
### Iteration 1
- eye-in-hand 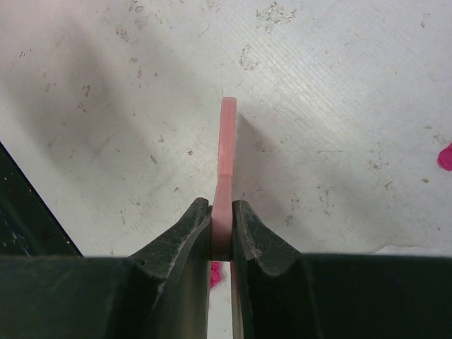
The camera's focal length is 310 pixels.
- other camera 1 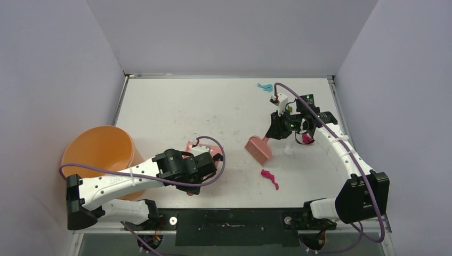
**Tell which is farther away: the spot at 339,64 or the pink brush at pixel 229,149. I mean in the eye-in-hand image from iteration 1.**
the spot at 339,64


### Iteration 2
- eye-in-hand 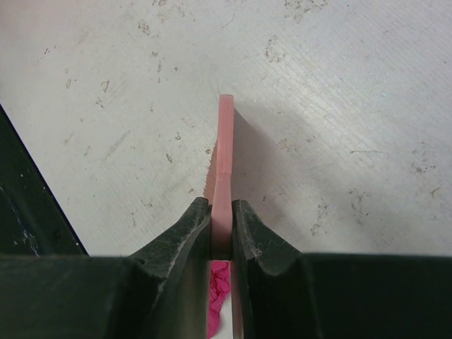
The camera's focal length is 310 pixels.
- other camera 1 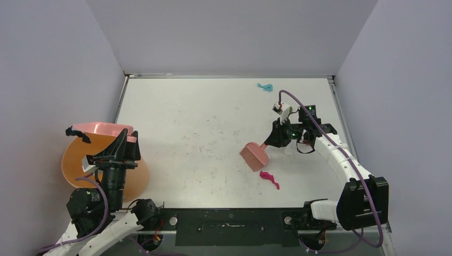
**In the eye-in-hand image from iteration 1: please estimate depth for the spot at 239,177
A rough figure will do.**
310 mm

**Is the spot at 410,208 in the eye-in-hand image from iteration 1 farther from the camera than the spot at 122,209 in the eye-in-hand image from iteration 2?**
no

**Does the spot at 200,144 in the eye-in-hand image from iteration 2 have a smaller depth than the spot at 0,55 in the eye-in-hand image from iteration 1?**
yes

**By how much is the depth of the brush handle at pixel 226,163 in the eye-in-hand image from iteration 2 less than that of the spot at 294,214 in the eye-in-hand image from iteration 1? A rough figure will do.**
113 mm

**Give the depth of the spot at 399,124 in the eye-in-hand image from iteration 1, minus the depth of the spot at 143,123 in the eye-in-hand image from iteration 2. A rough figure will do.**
-67 mm

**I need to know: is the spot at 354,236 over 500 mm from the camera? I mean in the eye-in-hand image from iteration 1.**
no

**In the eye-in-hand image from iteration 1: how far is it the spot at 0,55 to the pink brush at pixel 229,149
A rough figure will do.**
396 mm

